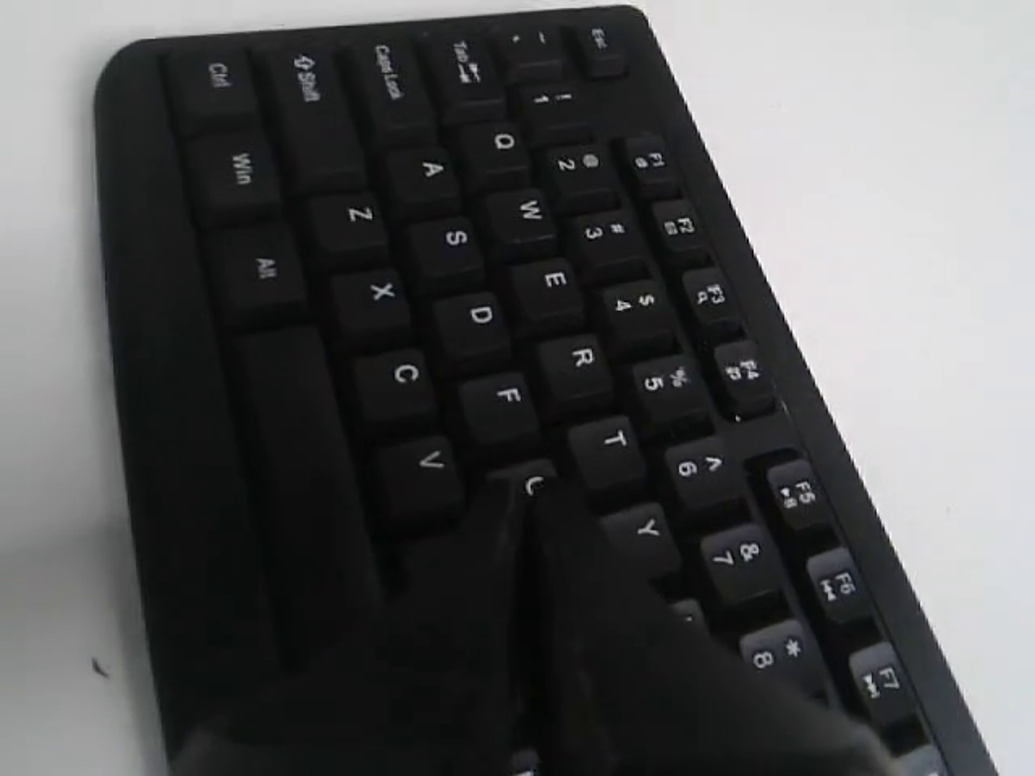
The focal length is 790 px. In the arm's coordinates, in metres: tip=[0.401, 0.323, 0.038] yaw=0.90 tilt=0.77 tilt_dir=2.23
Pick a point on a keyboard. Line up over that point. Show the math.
Keyboard: at (325, 406)
Spot straight below the gripper: (485, 596)
Error right in the image ≈ -0.032 m
Error up in the image ≈ 0.034 m
Image right, in the arm's axes = (cos(yaw), sin(yaw)) = (cos(0.90), sin(0.90)) = (0.622, 0.783)
Image up, in the arm's axes = (-sin(yaw), cos(yaw)) = (-0.783, 0.622)
Move = error right × image right + error up × image up = -0.032 × (0.622, 0.783) + 0.034 × (-0.783, 0.622) = (-0.047, -0.004) m
New position = tip + move = (0.401, 0.323) + (-0.047, -0.004) = (0.354, 0.319) m
Distance to move = √((-0.047)² + (-0.004)²) = 0.047 m
Lined up before moving (within 0.02 m)? 0.047 ≥ 0.02, so no
